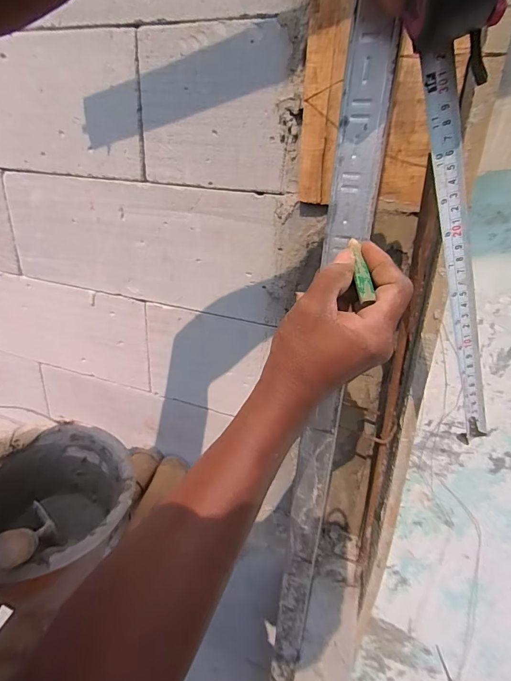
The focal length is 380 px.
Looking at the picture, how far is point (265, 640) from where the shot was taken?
0.871 m

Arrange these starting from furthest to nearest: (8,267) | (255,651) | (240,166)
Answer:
(255,651) → (8,267) → (240,166)

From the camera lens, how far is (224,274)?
0.597 m

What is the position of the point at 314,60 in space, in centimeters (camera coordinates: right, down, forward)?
(6.7, -32.5, 41.6)

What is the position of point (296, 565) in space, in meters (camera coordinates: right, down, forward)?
(0.050, 0.279, 0.493)

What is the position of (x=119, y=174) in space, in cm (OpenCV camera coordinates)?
(-22.0, -26.9, 57.9)

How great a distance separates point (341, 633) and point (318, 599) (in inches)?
2.11

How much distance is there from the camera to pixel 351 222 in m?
0.297

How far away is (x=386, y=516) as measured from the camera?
57.5 centimetres

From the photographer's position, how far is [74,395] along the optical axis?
33.14 inches

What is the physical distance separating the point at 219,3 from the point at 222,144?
160mm

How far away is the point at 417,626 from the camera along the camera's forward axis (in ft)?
3.047

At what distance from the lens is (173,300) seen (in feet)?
2.120

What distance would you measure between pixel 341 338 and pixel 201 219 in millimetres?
394

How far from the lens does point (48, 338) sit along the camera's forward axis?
31.27 inches

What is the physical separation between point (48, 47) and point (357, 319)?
2.097 ft

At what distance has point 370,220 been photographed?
29.5 centimetres

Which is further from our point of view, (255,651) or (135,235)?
(255,651)

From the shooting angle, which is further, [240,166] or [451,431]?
[451,431]

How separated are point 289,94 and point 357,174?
252 millimetres

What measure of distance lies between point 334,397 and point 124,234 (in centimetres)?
45.8

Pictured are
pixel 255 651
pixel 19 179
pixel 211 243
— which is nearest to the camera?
pixel 211 243
